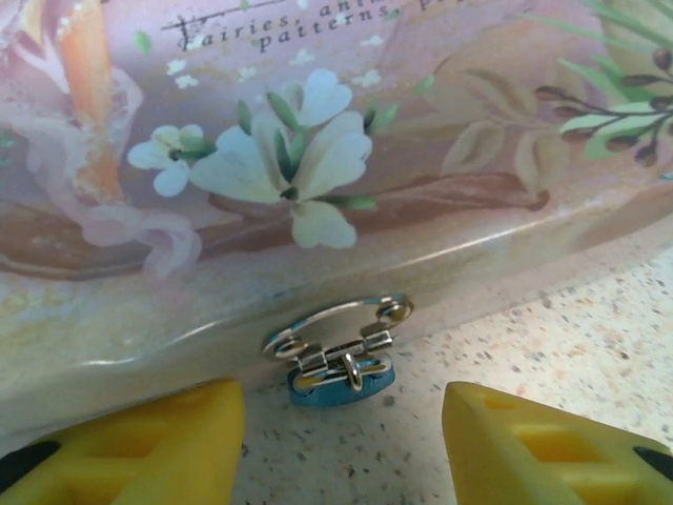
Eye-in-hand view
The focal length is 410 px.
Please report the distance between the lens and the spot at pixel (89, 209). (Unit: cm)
I'd estimate 6.0 cm.

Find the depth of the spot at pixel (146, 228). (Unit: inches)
2.3 in.

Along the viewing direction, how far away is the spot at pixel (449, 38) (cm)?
About 6.9 cm from the camera.

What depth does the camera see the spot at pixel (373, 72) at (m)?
Depth: 0.067 m.

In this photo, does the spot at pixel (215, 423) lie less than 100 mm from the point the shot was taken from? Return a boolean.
True

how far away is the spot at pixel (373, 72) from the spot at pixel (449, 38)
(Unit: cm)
About 1.5 cm, straight-line.

